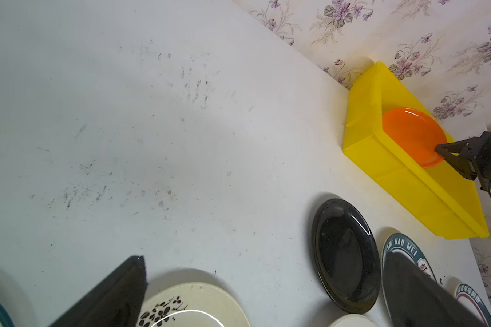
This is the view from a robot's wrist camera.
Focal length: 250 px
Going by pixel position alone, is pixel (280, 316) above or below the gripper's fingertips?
In the photo, pixel (280, 316) is below the gripper's fingertips.
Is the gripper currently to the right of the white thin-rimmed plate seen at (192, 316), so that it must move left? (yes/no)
yes
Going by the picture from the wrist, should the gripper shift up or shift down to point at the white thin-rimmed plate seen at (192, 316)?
The gripper should go down.
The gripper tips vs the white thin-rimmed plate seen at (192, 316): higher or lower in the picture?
In the picture, the gripper tips appear higher than the white thin-rimmed plate seen at (192, 316).
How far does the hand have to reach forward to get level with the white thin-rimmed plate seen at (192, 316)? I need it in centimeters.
Approx. 7.6 centimeters.
